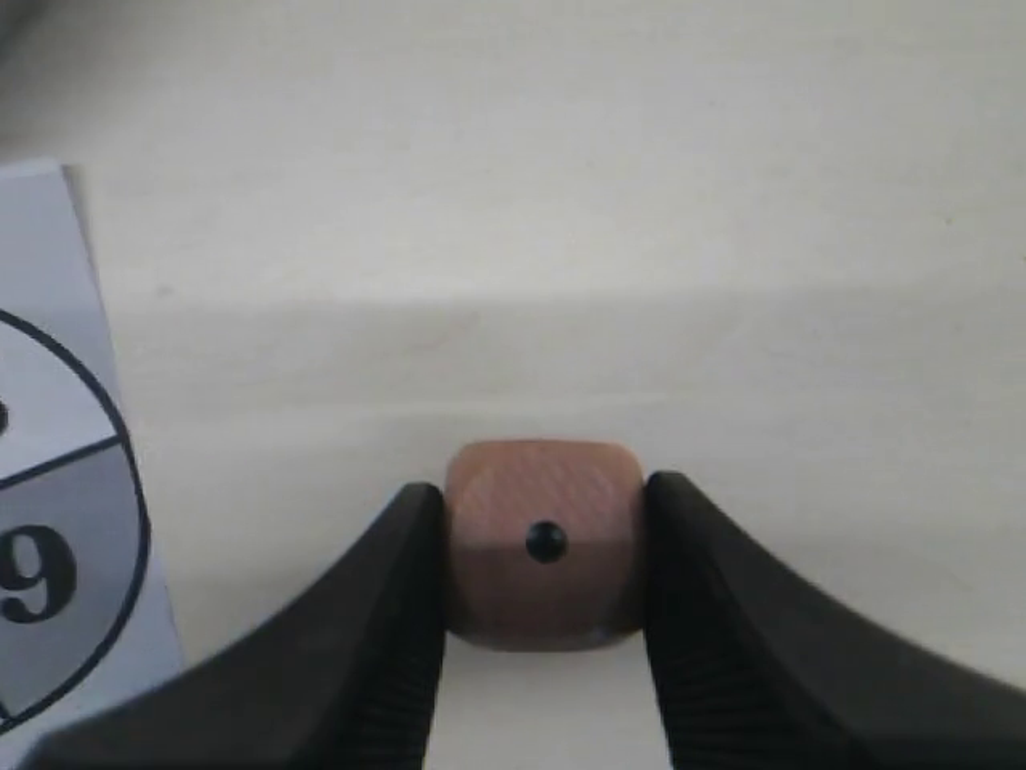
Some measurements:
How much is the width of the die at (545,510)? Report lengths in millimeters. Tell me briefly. The real-world width of the die at (545,510) is close to 27mm.
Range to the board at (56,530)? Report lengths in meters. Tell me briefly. In camera coordinates, the board at (56,530) has a depth of 0.183m.
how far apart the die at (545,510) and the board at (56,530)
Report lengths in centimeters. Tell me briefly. The die at (545,510) and the board at (56,530) are 13.3cm apart.
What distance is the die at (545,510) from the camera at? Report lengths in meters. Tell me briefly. The depth of the die at (545,510) is 0.110m.
